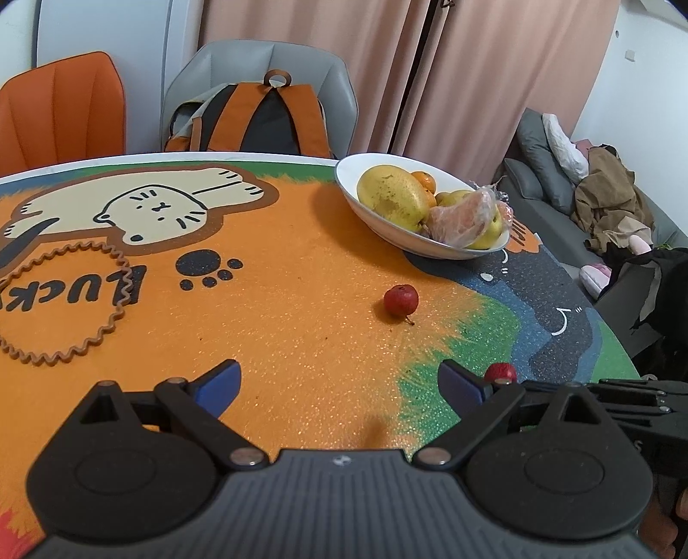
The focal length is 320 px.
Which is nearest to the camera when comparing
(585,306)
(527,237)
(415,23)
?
(585,306)

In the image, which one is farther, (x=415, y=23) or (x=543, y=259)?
(x=415, y=23)

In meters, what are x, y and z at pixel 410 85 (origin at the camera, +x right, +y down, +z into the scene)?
(0.346, -0.986, 1.316)

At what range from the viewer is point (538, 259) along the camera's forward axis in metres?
0.377

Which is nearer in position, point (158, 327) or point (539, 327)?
point (158, 327)

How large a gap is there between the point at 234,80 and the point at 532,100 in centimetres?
188.3

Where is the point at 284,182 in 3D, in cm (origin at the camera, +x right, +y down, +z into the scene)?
(-6.5, -12.2, 35.8)

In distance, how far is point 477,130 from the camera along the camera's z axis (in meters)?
1.553

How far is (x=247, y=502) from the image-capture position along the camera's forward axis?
4.5cm

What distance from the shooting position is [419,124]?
4.750ft

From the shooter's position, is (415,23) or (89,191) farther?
(415,23)

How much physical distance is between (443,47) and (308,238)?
1498 mm

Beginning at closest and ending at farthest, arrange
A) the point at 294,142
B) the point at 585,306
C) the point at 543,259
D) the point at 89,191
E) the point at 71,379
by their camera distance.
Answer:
the point at 71,379 < the point at 89,191 < the point at 585,306 < the point at 543,259 < the point at 294,142

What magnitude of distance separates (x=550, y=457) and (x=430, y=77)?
65.91 inches

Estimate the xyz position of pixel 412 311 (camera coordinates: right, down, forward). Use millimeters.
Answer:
(53, 18, 230)

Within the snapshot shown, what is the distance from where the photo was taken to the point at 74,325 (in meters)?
0.162

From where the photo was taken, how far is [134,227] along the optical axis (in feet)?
0.809

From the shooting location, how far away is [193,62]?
565mm

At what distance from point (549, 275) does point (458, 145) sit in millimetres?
1533

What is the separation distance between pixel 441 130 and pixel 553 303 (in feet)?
4.917

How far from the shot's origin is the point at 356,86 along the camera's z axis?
1.293 metres

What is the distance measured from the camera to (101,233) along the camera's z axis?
230 millimetres

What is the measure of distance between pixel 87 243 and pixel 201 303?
133 mm
